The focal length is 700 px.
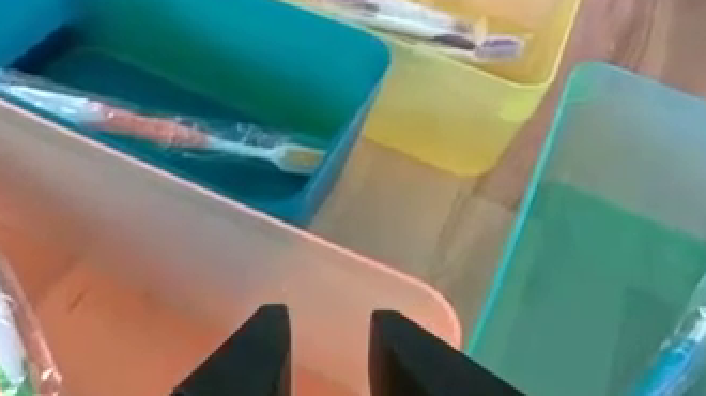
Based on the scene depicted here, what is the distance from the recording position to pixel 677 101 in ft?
1.15

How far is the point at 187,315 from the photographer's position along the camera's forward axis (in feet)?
0.94

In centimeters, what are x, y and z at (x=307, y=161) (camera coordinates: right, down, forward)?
(-2.4, -1.8, 34.9)

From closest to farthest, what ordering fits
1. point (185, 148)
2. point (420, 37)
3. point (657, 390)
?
point (657, 390) < point (185, 148) < point (420, 37)

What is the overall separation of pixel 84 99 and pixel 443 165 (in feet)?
0.62

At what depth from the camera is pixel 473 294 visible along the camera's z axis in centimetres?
32.8

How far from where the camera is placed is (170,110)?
372mm

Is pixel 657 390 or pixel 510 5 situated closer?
pixel 657 390

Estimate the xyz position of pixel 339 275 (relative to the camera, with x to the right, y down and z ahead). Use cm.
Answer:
(-0.6, 2.7, 24.6)

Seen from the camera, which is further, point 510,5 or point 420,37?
point 510,5

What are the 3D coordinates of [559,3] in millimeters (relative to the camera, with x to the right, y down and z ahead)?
(129, -123, 465)

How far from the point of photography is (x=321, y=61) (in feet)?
1.15

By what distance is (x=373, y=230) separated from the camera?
344mm

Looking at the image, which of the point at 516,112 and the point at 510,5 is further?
the point at 510,5

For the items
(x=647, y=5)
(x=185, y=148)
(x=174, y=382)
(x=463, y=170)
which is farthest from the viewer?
(x=647, y=5)

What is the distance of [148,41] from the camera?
15.00 inches

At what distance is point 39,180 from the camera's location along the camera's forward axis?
27.5 cm

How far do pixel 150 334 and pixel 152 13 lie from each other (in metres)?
0.18

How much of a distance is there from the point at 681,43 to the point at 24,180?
0.46m

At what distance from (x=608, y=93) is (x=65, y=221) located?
0.863ft

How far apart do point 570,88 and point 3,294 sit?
28.0cm

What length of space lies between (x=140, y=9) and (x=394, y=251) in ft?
0.62

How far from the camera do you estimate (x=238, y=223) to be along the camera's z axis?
249mm
